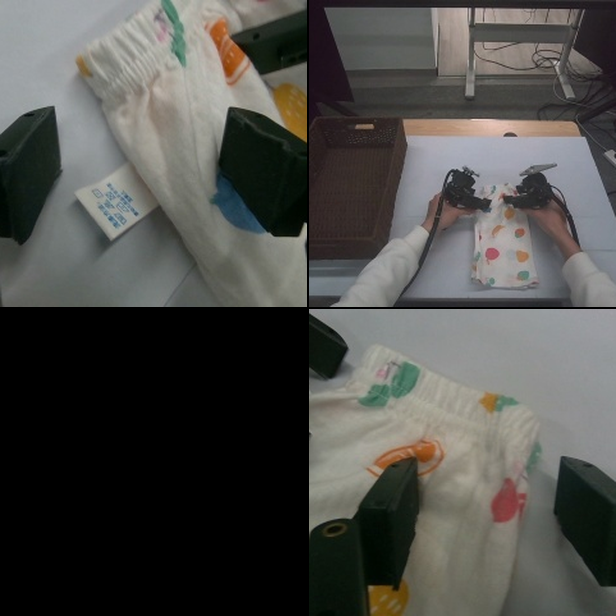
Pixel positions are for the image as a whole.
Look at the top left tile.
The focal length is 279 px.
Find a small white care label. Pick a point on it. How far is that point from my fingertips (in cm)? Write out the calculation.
Where the fingertips would meet: at (132, 141), depth: about 10.8 cm
Small white care label: at (117, 208), depth: about 10.6 cm
Forward = object depth - fingertip depth = 10.6 - 10.8 = -0.2 cm
Right of the fingertips: about -0.6 cm
Down from the fingertips: about 2.6 cm
Total distance = sqrt(forward^2 + right^2 + down^2) = sqrt((-0.2)^2 + (-0.6)^2 + 2.6^2) = 2.7 cm
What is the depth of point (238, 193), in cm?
8.4
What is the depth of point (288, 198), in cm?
6.7
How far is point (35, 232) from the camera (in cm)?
9.6
